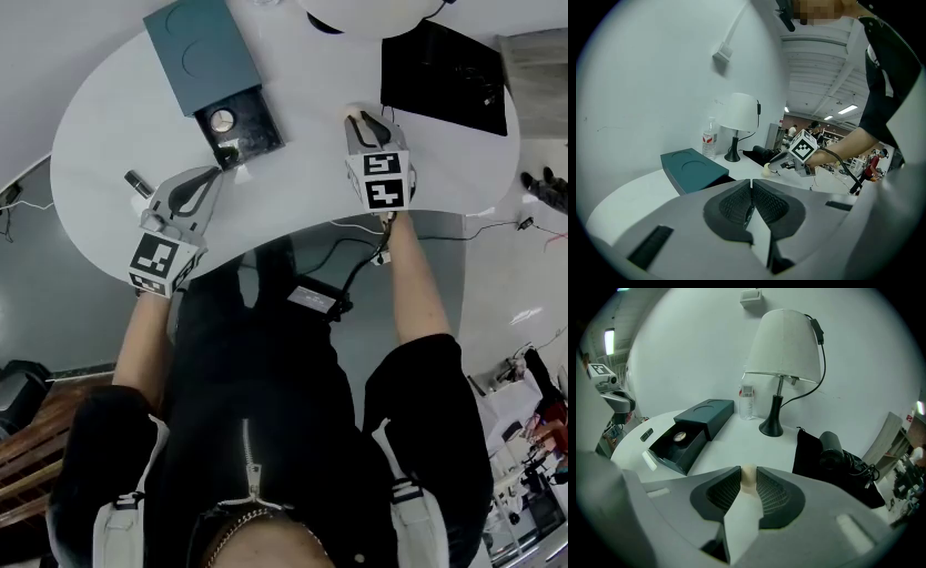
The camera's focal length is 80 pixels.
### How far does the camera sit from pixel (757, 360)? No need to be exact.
6 in

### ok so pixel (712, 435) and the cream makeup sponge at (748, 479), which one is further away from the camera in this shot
pixel (712, 435)

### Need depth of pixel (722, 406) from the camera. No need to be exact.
13 in

